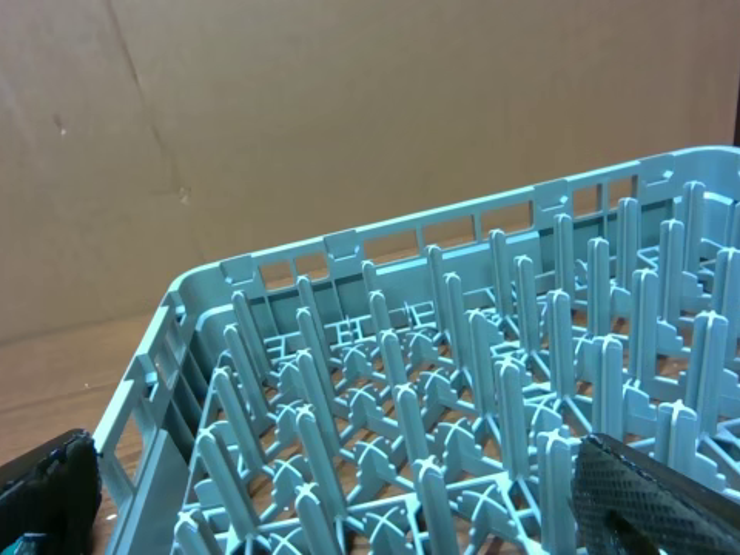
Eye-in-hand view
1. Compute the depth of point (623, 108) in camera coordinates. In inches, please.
About 22.9 inches.
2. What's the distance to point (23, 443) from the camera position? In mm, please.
About 424 millimetres.
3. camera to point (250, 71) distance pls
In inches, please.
About 20.6 inches.
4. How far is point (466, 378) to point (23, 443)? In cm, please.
About 39.1 centimetres.
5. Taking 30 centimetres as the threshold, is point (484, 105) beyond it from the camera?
Yes.
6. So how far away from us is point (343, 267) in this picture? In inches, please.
About 17.5 inches.
